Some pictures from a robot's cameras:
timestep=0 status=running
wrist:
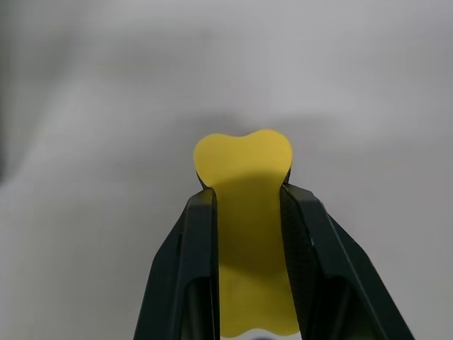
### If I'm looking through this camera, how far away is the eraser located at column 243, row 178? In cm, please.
9.5 cm

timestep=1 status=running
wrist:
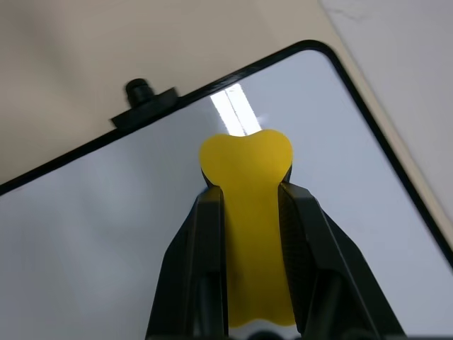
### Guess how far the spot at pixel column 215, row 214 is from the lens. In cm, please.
7.6 cm

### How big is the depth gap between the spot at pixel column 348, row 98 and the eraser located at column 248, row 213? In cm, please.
3.1 cm

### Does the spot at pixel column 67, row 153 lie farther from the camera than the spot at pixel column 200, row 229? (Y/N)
Y

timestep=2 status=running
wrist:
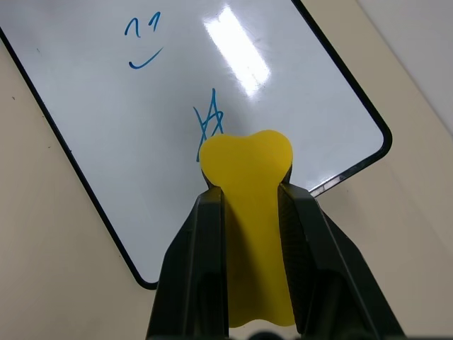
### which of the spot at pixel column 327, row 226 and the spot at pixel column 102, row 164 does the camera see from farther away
the spot at pixel column 102, row 164

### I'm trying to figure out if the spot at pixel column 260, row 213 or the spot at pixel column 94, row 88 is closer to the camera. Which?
the spot at pixel column 260, row 213

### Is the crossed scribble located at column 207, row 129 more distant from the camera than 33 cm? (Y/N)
N

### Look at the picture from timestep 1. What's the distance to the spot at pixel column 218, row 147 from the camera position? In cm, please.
10.2 cm

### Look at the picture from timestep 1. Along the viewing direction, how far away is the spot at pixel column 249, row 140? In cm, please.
10.1 cm

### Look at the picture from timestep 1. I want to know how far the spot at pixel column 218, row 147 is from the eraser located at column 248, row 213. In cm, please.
2.6 cm

